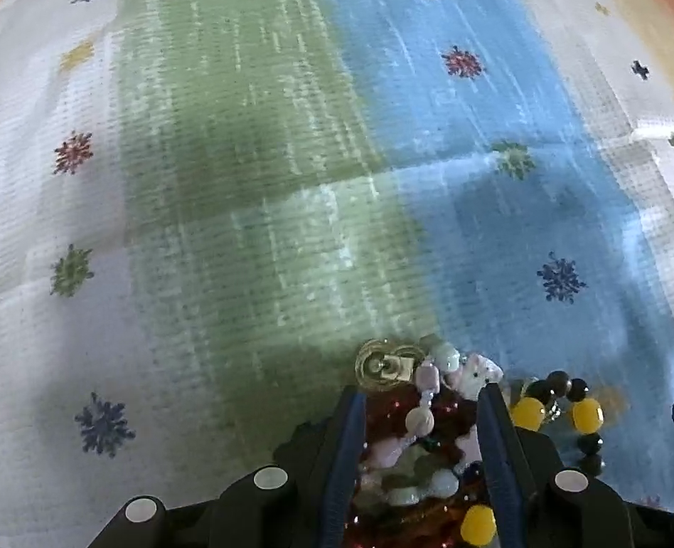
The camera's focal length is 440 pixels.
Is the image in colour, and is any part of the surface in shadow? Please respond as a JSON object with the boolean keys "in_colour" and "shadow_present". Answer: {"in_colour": true, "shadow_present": true}
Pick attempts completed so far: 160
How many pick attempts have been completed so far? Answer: 160 pick attempts
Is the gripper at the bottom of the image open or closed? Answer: Open
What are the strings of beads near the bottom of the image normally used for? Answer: Wearing as jewellery
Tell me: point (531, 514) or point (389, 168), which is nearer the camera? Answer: Point (531, 514).
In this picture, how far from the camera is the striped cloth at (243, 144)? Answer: 17.1 cm.
